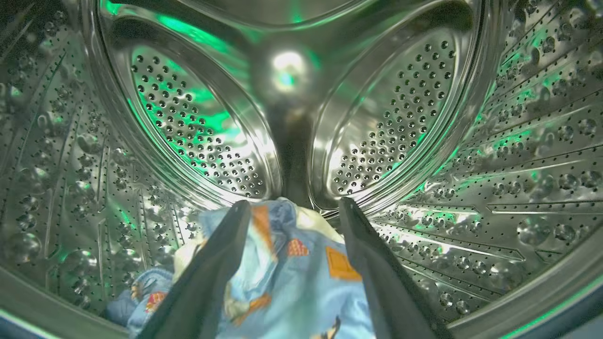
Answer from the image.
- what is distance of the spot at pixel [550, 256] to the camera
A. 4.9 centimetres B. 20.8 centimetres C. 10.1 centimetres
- B
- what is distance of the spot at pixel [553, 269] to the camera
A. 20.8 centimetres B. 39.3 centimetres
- A
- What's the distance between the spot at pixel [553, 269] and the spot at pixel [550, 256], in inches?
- 0.5 inches
